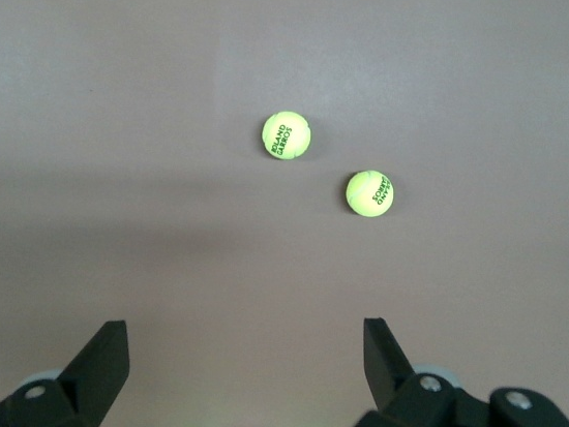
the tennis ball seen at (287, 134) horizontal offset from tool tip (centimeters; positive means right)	3.4
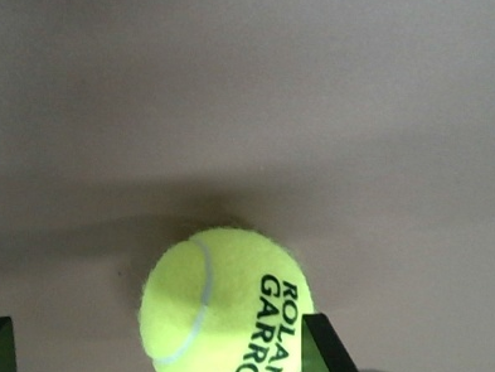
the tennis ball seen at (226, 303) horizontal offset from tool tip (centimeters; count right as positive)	2.3
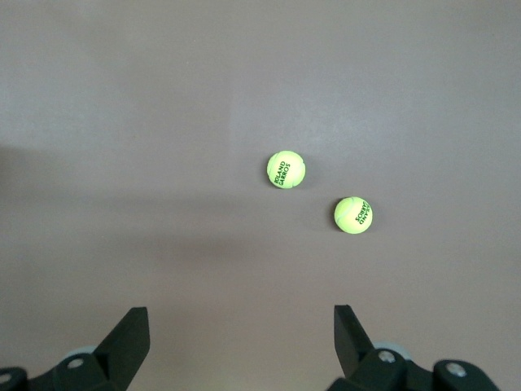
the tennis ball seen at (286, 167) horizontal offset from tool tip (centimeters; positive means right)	5.6
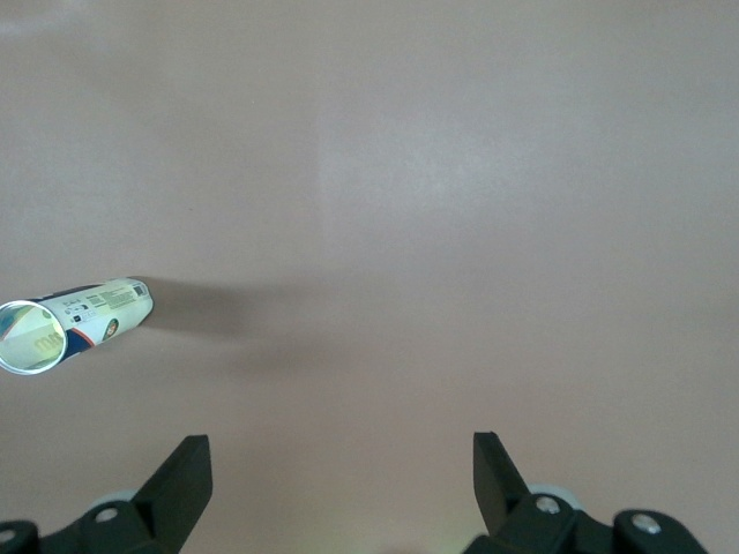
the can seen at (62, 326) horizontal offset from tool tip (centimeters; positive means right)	-29.5
